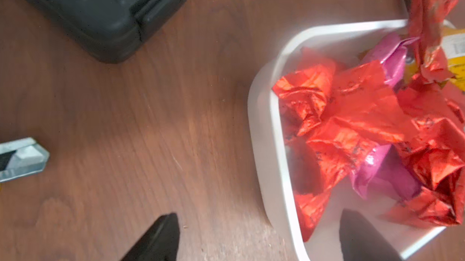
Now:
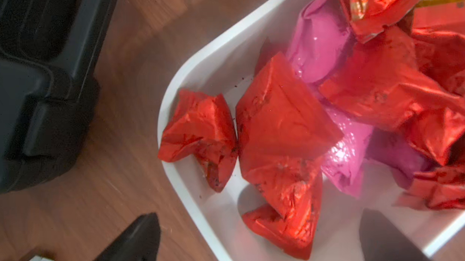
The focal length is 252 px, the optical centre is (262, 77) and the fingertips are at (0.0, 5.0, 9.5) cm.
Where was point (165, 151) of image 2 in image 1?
[279, 86]
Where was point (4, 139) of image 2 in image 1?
out of view
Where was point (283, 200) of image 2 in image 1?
[329, 175]
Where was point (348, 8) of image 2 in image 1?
[421, 57]
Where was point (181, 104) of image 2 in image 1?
[306, 57]
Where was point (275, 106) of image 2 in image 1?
[366, 95]
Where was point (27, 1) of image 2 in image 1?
out of view
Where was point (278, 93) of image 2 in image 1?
[371, 87]
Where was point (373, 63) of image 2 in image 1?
[424, 99]
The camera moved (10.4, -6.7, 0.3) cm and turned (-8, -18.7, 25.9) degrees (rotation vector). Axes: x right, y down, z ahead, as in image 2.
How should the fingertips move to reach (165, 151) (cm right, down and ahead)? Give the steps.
In image 1: (279, 86)
Lens distortion: small
With the camera's turn undone = (279, 86) rotated by (8, 18.7, -25.9) degrees = (358, 22)
Disparity in x = 358 − 165 = 193 px
Pixels from centre = 358 − 262 = 96 px
Depth = (focal length × move right − pixels from centre × move ahead) ÷ disparity = (252 × 10.4 − 96 × 0.3) ÷ 193 = (2620.8 − 28.8) ÷ 193 = 2592 ÷ 193 = 13.4 cm
Right of the camera ≈ -5.2 cm
Down from the camera ≈ 3.7 cm
Offset = (right, down, depth) − fingertips = (-5.2, 3.7, 13.4) − (0.0, 5.0, 9.5) = (-5.2, -1.3, 3.9) cm
Between the fingers? no
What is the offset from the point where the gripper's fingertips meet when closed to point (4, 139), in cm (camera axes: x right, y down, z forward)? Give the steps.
In image 1: out of view, so can't triangulate
Estimated depth ≈ 13.7 cm
Right of the camera ≈ -14.1 cm
Down from the camera ≈ 3.1 cm
Offset = (right, down, depth) − fingertips = (-14.1, 3.1, 13.7) − (0.0, 5.0, 9.5) = (-14.1, -1.9, 4.2) cm
Between the fingers? no
